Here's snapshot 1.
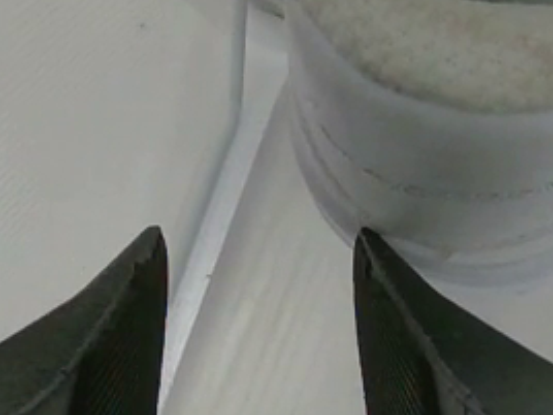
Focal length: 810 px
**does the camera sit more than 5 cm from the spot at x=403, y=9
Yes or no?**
yes

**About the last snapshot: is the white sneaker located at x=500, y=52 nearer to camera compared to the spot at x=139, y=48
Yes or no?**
yes

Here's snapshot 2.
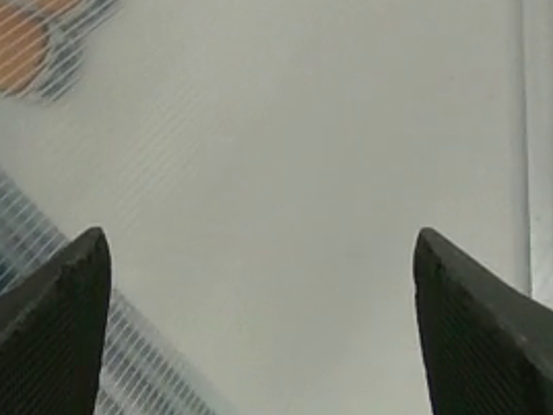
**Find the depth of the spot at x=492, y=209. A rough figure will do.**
37 cm

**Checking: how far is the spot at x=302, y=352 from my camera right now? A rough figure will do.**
42 cm

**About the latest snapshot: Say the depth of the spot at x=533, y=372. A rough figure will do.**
9 cm

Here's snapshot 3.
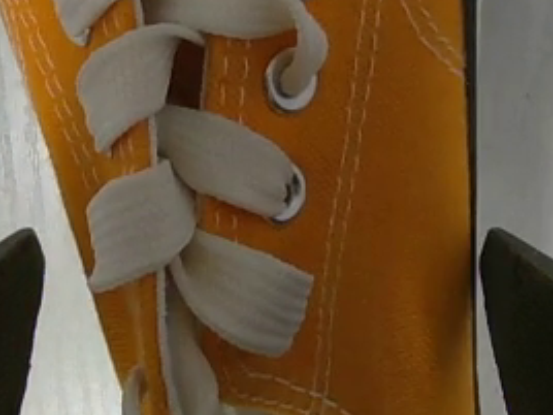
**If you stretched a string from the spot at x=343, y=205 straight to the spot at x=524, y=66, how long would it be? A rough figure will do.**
6 cm

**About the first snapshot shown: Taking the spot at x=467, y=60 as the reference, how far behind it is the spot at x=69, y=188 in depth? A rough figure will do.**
15 cm

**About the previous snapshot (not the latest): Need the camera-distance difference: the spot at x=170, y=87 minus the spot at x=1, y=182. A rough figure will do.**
-9 cm

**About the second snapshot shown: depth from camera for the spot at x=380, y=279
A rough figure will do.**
40 cm

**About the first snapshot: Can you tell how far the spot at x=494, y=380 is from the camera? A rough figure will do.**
8 cm

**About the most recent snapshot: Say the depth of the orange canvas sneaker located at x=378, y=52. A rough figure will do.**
11 cm

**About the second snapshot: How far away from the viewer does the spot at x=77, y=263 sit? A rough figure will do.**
13 cm

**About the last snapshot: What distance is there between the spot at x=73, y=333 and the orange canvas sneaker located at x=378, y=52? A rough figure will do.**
11 cm

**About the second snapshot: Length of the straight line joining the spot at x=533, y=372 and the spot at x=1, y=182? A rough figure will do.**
57 cm

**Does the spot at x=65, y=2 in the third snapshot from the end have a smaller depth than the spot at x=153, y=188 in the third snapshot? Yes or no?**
no

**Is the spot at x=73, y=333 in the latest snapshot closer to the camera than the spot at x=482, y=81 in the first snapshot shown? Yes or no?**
no

